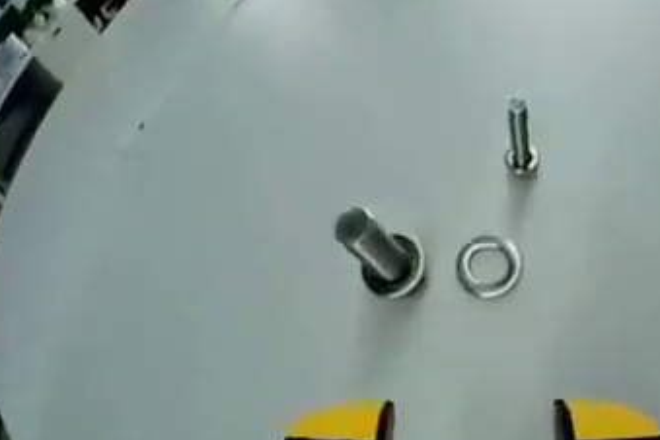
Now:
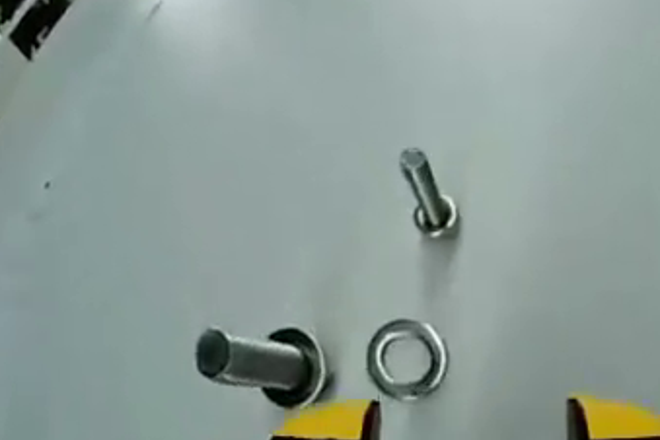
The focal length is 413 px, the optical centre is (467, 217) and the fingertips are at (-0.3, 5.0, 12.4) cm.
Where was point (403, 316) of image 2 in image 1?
[488, 233]
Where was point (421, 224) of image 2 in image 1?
[509, 163]
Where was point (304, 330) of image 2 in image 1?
[408, 235]
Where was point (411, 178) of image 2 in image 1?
[513, 119]
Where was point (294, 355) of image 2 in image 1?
[401, 252]
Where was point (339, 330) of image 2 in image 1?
[435, 240]
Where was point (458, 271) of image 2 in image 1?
[533, 208]
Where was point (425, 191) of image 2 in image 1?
[520, 134]
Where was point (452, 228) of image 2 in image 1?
[532, 172]
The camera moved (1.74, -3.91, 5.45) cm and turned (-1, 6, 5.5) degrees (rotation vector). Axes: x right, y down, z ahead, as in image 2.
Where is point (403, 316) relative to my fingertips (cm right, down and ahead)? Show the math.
Match in image 1: (488, 233)
Lens distortion: small
With the camera's turn undone = (488, 233) rotated by (1, -6, -5.5) degrees = (446, 226)
Parallax in y = 226 - 316 = -90 px
Pixels from centre = 226 - 217 = 9 px
Depth = (focal length × move down - pixels from centre × move ahead) / parallax = (413 × (-3.91) - 9 × 5.45) / (-90) = (-1614.83 - 49.05) / (-90) = -1663.88 / (-90) = 18.5 cm
Right of the camera = (x - centre x) × depth / focal length = (403 - 467) × 18.5 / 413 = -2.9 cm
Down from the camera = (y - centre y) × depth / focal length = (316 - 217) × 18.5 / 413 = 4.4 cm
From the fingertips = (right, down, depth) - fingertips = (-2.9, 4.4, 18.5) - (-0.3, 5.0, 12.4) = (-2.6, -0.6, 6.1) cm
If I closed now, would that point be between the fingertips? no
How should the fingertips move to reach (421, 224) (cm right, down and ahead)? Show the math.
Match in image 1: (509, 163)
Lens distortion: small
With the camera's turn undone = (509, 163) rotated by (1, -6, -5.5) degrees = (460, 154)
Parallax in y = 154 - 224 = -70 px
Pixels from centre = 154 - 217 = -63 px
Depth = (focal length × move down - pixels from centre × move ahead) / parallax = (413 × (-3.91) - (-63) × 5.45) / (-70) = (-1614.83 - (-343.35)) / (-70) = -1271.48 / (-70) = 18.2 cm
Right of the camera = (x - centre x) × depth / focal length = (421 - 467) × 18.2 / 413 = -2.0 cm
Down from the camera = (y - centre y) × depth / focal length = (224 - 217) × 18.2 / 413 = 0.3 cm
From the fingertips = (right, down, depth) - fingertips = (-2.0, 0.3, 18.2) - (-0.3, 5.0, 12.4) = (-1.7, -4.7, 5.8) cm
If I closed now, would that point be between the fingertips? no
